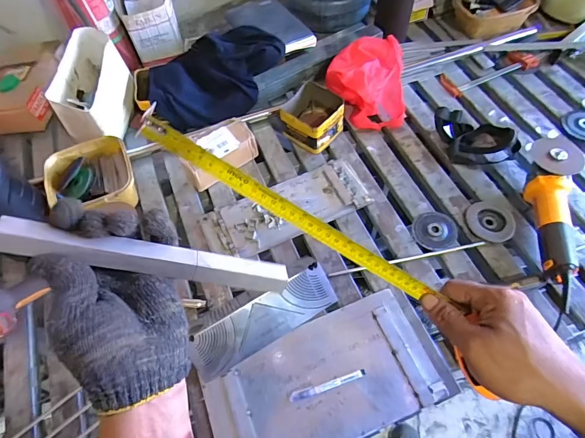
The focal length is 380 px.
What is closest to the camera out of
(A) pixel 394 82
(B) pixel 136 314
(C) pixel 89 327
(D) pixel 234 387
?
(C) pixel 89 327

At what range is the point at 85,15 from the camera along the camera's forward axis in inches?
34.29

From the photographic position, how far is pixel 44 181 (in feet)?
2.548

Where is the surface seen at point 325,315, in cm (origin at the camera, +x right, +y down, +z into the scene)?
(6.1, 18.0, 70.5)

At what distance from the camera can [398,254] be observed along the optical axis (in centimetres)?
76.3

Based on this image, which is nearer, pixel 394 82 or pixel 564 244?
pixel 564 244

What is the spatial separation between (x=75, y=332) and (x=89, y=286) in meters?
0.038

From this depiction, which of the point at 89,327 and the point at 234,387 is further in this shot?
the point at 234,387

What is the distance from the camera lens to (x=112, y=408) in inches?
11.18

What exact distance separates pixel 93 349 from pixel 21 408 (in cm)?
57.3

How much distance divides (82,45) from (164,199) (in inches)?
15.90

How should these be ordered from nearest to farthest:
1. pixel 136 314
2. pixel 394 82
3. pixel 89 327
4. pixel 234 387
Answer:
pixel 89 327 < pixel 136 314 < pixel 234 387 < pixel 394 82

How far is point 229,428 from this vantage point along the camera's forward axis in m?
0.621

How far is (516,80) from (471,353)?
0.894 m

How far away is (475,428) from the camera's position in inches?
51.91

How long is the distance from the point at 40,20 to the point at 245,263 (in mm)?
1086

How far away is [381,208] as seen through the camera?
815mm

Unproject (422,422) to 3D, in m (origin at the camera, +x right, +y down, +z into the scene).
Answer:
(0.465, 0.727, 1.349)

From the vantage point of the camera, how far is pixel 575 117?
2.899 feet

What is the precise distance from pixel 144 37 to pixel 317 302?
799 millimetres

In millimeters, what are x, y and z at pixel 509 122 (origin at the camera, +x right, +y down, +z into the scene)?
(513, -228, 892)

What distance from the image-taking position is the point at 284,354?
675 mm

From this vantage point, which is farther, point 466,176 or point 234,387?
point 466,176
